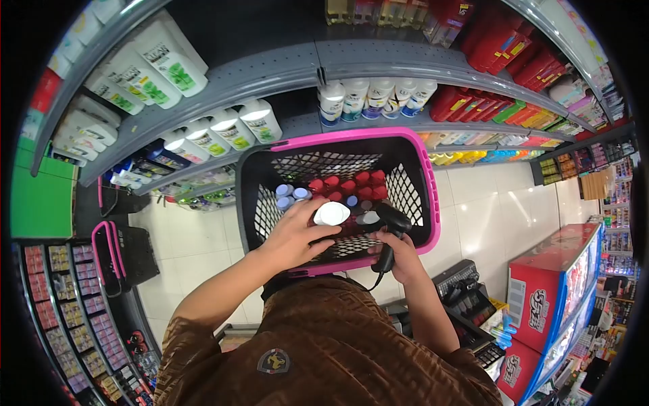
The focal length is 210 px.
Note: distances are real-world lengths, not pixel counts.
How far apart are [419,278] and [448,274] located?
1292 millimetres

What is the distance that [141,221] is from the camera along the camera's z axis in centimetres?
137.4

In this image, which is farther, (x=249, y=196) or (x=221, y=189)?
(x=221, y=189)

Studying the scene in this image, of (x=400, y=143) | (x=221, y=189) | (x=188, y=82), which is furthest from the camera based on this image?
(x=221, y=189)

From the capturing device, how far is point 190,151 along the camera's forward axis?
539 millimetres

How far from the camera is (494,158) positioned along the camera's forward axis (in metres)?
1.218

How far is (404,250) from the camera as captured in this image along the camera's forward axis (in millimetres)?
397

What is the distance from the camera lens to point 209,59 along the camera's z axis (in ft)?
1.081

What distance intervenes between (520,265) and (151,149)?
2.696 metres

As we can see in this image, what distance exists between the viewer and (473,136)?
889 millimetres

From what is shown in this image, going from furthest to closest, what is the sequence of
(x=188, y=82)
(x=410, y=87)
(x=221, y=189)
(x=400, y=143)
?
(x=221, y=189), (x=400, y=143), (x=410, y=87), (x=188, y=82)

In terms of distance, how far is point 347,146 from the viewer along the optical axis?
648mm

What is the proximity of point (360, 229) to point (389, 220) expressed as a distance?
0.518m

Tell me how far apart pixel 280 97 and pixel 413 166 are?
49.6 centimetres

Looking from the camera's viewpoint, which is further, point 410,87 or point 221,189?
point 221,189

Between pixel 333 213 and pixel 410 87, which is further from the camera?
pixel 410 87

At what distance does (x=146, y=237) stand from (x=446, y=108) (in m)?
2.270

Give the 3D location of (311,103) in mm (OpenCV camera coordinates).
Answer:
(-57, -376, 629)

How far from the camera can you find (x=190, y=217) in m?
1.507

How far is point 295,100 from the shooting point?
61.9cm

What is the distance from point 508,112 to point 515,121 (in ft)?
0.553

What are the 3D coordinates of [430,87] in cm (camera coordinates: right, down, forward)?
(31.1, -38.6, 49.0)

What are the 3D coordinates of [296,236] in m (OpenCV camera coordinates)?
(-0.056, 0.040, 0.366)
